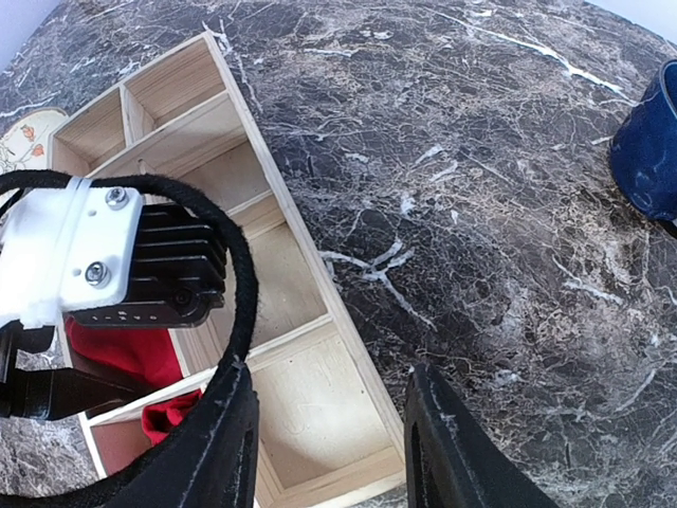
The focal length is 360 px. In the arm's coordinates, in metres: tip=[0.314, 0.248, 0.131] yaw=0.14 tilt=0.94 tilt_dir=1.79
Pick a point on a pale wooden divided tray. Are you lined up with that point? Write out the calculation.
Pale wooden divided tray: pixel (177, 121)
Where the gripper would land if lowered vertically: (355, 378)
Gap right in the picture: about -0.106 m
Gap up in the picture: about 0.148 m
Picture right, in the arm's axes = (cos(yaw), sin(yaw)) = (cos(0.14), sin(0.14)) = (0.990, 0.140)
Picture up, in the arm's axes = (-sin(yaw), cos(yaw)) = (-0.140, 0.990)
Move = gap right * picture right + gap up * picture up = -0.106 * (0.990, 0.140) + 0.148 * (-0.140, 0.990) = (-0.126, 0.132) m
New position = tip + move = (0.314, 0.248) + (-0.126, 0.132) = (0.188, 0.380) m
Distance to move = sqrt((-0.126)^2 + 0.132^2) = 0.182 m
Lined up (within 0.02 m)? 0.182 >= 0.02, so no
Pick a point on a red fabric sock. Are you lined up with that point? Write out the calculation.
Red fabric sock: pixel (163, 417)
Where the gripper would land if lowered vertically: (355, 378)
Gap right in the picture: about -0.094 m
Gap up in the picture: about -0.025 m
Picture right, in the arm's axes = (cos(yaw), sin(yaw)) = (cos(0.14), sin(0.14)) = (0.990, 0.140)
Picture up, in the arm's axes = (-sin(yaw), cos(yaw)) = (-0.140, 0.990)
Move = gap right * picture right + gap up * picture up = -0.094 * (0.990, 0.140) + (-0.025) * (-0.140, 0.990) = (-0.090, -0.038) m
New position = tip + move = (0.314, 0.248) + (-0.090, -0.038) = (0.224, 0.210) m
Distance to move = sqrt((-0.090)^2 + (-0.038)^2) = 0.098 m
Lined up (within 0.02 m)? 0.098 >= 0.02, so no
